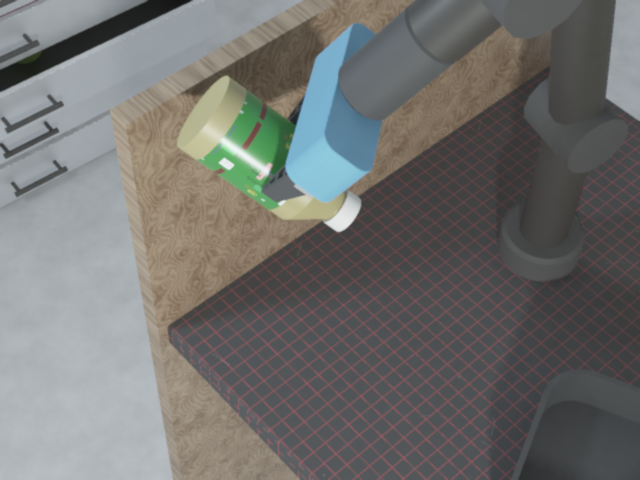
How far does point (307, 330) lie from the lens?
1059 millimetres

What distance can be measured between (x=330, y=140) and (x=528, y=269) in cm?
42.8

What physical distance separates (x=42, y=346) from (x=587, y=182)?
46.20 inches

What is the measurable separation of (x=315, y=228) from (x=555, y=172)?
0.256 m

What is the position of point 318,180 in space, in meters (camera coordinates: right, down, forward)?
(-0.001, -0.039, 0.733)

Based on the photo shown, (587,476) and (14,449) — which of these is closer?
(587,476)

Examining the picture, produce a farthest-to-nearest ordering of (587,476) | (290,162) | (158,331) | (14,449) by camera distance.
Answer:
(14,449) > (158,331) > (587,476) > (290,162)

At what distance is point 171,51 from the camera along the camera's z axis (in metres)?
2.156

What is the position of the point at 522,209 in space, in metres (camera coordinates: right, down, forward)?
(0.199, -0.030, 1.111)

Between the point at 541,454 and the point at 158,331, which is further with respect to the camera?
the point at 158,331

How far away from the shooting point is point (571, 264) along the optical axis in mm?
1090

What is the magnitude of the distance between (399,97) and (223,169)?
5.54 inches

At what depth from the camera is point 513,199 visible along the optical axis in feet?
3.819

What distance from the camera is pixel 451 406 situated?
1013 millimetres

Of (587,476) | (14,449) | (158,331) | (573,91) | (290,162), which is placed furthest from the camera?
(14,449)

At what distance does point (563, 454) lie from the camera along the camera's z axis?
982mm

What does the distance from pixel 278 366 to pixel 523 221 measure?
27.2cm

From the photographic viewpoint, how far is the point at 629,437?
99.4 centimetres

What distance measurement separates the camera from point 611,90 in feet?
8.088

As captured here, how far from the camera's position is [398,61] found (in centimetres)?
71.2

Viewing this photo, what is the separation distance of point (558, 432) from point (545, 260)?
0.555 ft

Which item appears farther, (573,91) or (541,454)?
(541,454)

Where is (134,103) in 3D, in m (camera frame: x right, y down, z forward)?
(-0.139, -0.102, 0.847)
